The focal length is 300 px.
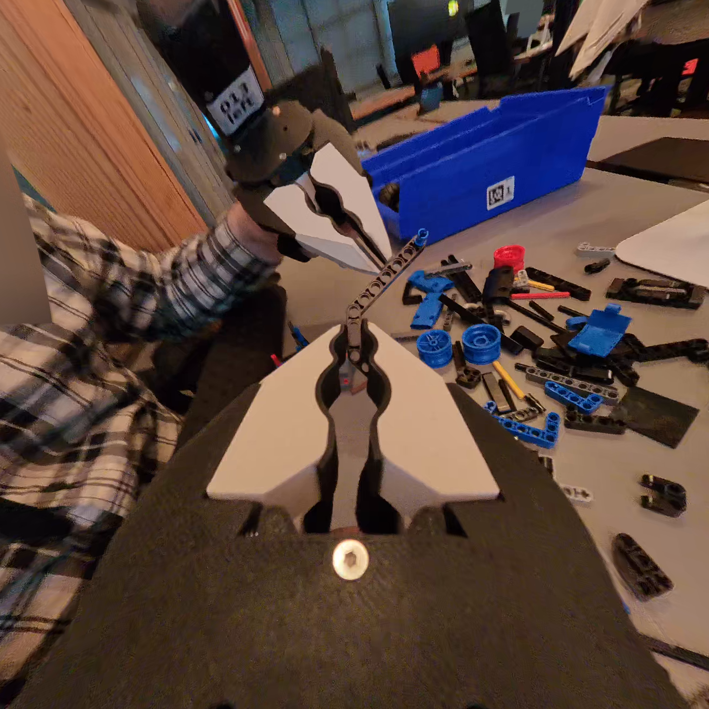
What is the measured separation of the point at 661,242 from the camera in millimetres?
283

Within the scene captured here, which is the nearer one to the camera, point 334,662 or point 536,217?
point 334,662

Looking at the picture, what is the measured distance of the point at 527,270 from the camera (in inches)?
12.34

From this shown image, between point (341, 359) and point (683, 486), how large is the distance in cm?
19.2

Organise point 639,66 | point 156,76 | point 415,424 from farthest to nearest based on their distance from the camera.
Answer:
point 156,76 → point 639,66 → point 415,424

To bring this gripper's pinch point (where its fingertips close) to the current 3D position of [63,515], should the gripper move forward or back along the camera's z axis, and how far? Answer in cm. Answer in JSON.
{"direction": "forward", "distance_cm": 4.0}

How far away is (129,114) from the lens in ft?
1.900

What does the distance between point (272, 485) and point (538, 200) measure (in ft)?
1.718

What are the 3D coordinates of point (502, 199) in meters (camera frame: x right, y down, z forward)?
(0.208, -0.217, 0.418)

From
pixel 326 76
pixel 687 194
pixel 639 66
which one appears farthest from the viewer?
pixel 639 66

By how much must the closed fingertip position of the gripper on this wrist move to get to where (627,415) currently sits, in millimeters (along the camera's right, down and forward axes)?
(170, 53, 33)

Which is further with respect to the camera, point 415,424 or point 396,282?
point 396,282

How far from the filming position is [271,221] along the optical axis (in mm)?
207

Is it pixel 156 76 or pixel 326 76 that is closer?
pixel 326 76

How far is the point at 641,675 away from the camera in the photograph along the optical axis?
4.1 cm

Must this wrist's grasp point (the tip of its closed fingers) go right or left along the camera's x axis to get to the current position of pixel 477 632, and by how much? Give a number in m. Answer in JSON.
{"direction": "right", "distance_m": 0.017}

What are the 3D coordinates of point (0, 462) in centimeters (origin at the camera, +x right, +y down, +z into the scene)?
(-22.8, 6.9, 19.2)

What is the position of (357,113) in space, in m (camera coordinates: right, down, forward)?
(0.016, -1.249, 1.539)

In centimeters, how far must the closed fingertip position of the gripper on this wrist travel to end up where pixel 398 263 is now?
4.0

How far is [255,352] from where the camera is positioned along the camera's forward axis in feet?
1.135

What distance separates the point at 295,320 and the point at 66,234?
9.91 inches

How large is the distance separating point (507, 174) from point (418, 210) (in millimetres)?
129

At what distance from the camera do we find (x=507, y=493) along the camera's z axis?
0.064m

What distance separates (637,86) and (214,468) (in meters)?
3.501

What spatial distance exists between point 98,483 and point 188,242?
27.8 centimetres

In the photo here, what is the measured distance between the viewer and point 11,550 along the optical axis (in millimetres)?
174

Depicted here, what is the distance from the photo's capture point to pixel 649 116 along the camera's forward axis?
1.818 meters
